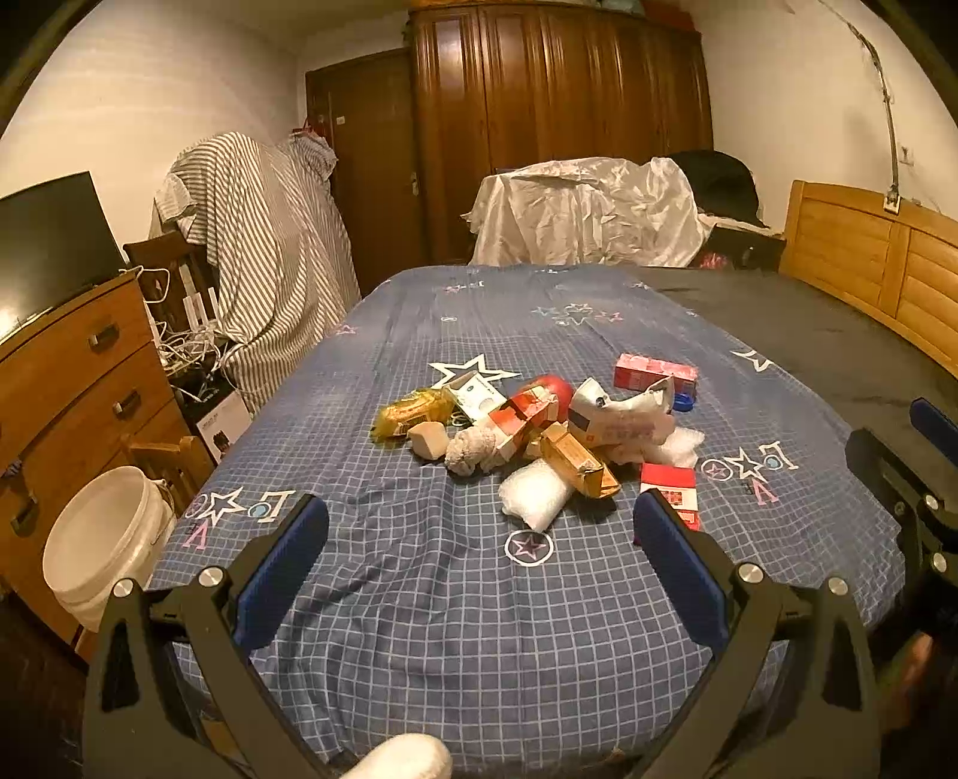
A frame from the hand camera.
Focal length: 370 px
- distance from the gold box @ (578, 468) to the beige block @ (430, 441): 14.9 cm.
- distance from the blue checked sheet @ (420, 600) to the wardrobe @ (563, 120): 225.2 cm.
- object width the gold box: 3.4 cm.
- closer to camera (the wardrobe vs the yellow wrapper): The yellow wrapper.
